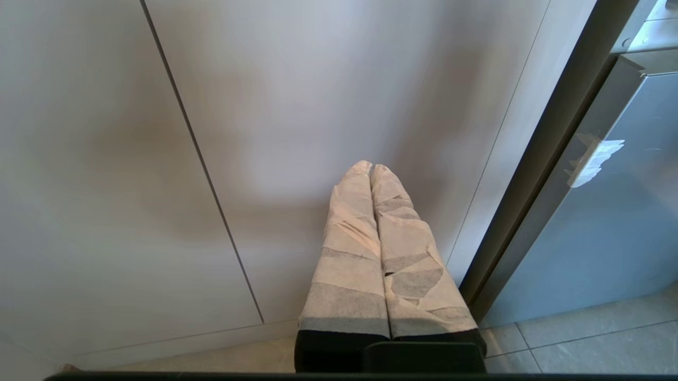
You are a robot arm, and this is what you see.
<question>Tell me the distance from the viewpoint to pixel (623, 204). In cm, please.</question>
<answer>62.1 cm</answer>
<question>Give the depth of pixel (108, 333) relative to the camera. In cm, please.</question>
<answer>73.3 cm</answer>
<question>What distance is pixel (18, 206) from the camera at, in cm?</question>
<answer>44.7 cm</answer>
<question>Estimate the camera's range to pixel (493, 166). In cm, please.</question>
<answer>60.2 cm</answer>
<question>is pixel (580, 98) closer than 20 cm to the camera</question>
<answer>No</answer>
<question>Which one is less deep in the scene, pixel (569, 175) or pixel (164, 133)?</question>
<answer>Pixel (164, 133)</answer>
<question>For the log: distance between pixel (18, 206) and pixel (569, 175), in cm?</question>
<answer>79.0 cm</answer>
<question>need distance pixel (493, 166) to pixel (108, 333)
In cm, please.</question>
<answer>84.1 cm</answer>
